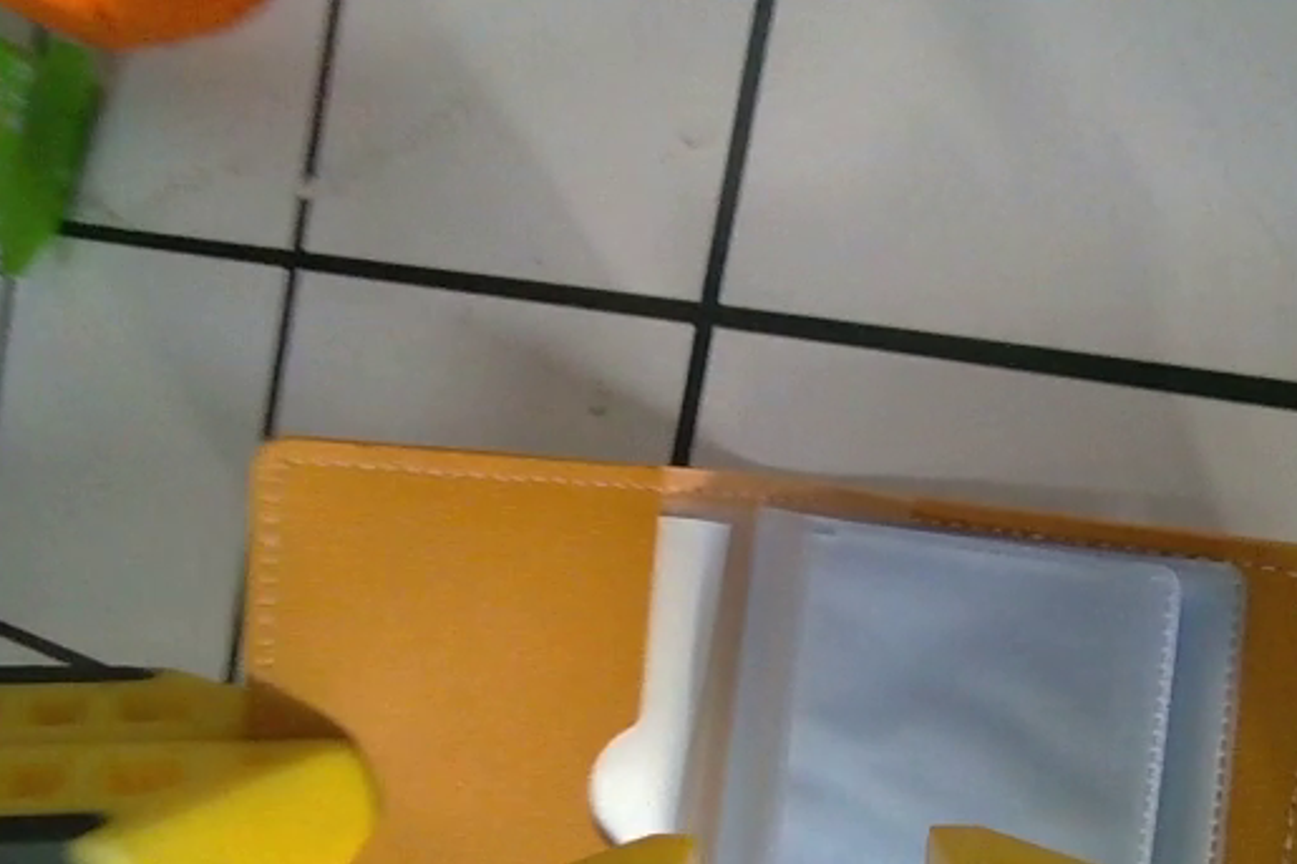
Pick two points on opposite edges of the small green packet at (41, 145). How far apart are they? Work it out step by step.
Real size ≈ 4.4 cm
Edges: (41, 51), (41, 248)
Size in pixels = 248 − 51 = 197 px
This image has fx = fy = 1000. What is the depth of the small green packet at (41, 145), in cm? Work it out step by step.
Depth = focal length × real size / size in pixels = 1000 × 4.4 / 197 = 22.3 cm
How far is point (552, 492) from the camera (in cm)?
14.9
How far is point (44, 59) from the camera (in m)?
0.217
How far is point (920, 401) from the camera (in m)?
0.152
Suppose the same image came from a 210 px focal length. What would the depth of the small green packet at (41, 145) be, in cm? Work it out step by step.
Depth = focal length × real size / size in pixels = 210 × 4.4 / 197 = 4.7 cm
